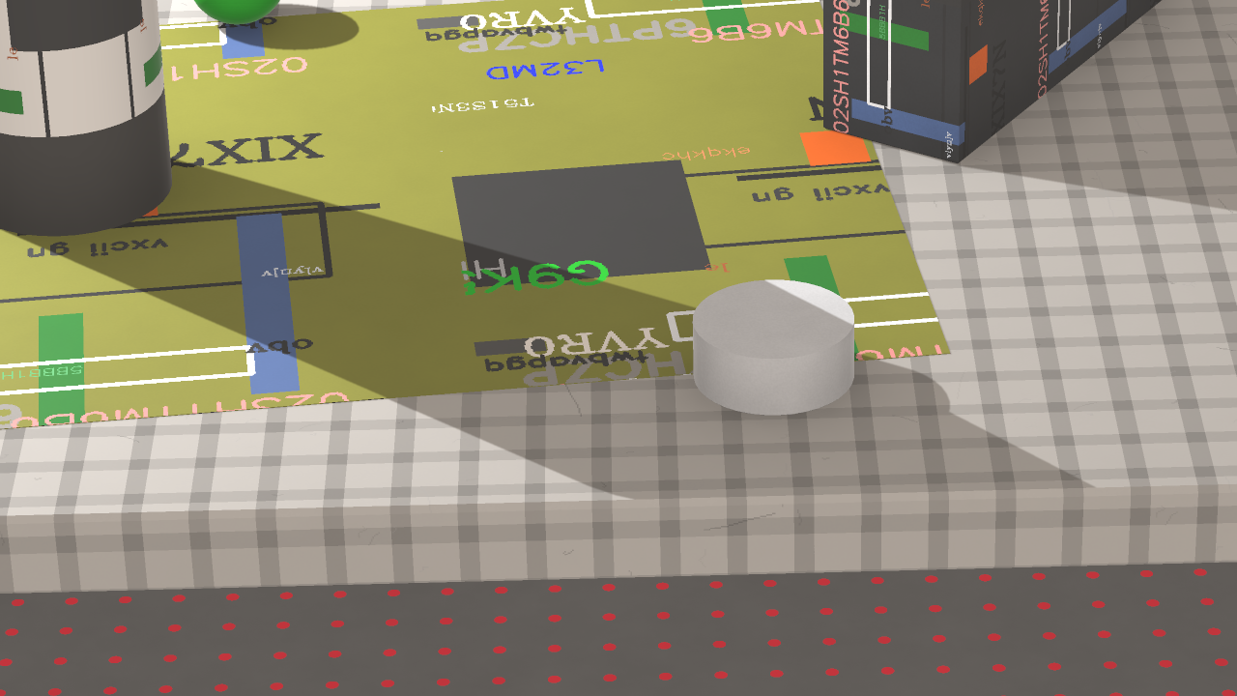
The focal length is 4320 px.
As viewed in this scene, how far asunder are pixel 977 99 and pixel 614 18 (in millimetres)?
182

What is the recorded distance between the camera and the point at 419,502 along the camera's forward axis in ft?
4.57

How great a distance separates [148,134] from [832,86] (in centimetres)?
25.4

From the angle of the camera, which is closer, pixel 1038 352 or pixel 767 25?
pixel 1038 352

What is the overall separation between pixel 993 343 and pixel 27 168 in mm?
352

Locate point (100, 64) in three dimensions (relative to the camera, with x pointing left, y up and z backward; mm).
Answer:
(183, 100, -1529)

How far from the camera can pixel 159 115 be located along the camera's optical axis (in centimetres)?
156.5

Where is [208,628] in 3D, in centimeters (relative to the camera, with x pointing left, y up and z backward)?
(27.7, -19.0, -291.7)

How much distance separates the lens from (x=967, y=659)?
112.66 inches

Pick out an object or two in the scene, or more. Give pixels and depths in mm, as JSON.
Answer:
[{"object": "cap", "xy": [773, 347], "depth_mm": 1428}]

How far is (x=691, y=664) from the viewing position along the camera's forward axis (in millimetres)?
2865

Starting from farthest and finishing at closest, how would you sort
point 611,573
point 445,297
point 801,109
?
point 801,109, point 445,297, point 611,573

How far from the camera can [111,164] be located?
1.55 metres

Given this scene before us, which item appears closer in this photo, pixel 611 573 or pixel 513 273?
pixel 611 573

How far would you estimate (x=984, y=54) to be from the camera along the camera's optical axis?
5.188ft

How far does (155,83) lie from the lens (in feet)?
5.10

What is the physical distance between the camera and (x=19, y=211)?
5.096ft

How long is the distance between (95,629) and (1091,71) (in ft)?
4.61
